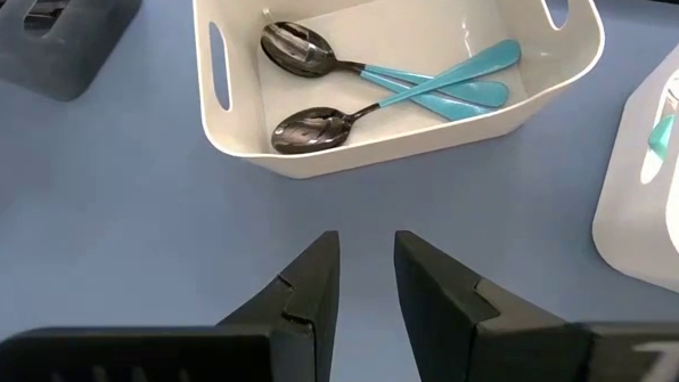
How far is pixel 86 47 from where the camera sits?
0.293m

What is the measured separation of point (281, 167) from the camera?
0.219 meters

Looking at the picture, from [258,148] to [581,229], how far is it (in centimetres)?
20.9

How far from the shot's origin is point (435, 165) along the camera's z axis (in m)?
0.247

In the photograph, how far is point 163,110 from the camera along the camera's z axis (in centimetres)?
29.8

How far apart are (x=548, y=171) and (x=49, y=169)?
380 millimetres

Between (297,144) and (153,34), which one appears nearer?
(297,144)

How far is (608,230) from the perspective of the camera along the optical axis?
0.196 metres

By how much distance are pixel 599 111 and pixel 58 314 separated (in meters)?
0.404

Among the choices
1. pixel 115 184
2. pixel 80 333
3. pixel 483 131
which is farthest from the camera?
pixel 115 184

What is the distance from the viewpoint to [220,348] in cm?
3.4

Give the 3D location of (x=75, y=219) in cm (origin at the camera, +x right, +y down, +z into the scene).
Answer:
(-20.7, 2.2, 29.1)

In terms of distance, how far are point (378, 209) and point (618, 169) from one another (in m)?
0.140

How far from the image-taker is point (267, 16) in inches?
10.72

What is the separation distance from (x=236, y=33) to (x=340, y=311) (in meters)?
0.200

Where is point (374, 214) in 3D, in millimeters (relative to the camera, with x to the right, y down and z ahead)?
(23, 16, 248)

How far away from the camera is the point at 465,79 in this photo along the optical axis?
246mm

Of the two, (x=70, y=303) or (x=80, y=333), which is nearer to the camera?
(x=80, y=333)

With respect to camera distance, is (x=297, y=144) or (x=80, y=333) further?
(x=297, y=144)

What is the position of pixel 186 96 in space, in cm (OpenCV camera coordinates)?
(-12.3, -7.6, 29.7)

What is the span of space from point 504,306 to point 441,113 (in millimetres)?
199

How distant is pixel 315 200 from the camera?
0.847ft

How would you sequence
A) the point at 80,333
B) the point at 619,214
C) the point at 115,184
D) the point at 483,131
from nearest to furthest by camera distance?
the point at 80,333 < the point at 619,214 < the point at 483,131 < the point at 115,184
